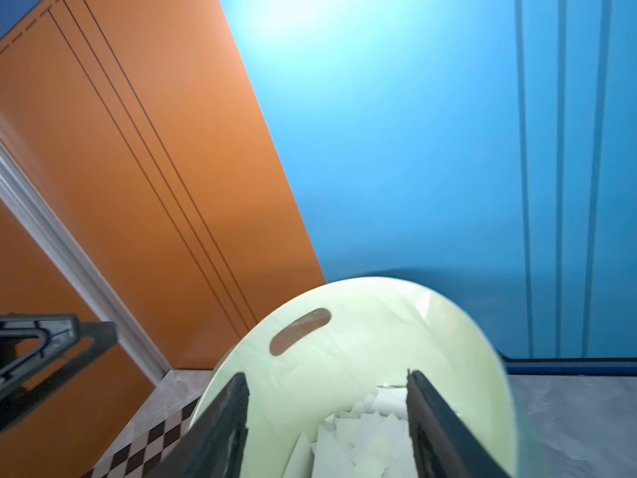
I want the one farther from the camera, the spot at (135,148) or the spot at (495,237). The spot at (135,148).
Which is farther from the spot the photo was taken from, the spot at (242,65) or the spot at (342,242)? The spot at (342,242).
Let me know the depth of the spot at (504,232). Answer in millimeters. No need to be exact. Approximately 381 mm.
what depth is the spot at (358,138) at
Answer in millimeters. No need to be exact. Approximately 378 mm.
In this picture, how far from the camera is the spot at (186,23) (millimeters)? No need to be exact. Approximately 371 mm.
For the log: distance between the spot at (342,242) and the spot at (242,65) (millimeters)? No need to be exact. Approximately 289 mm.
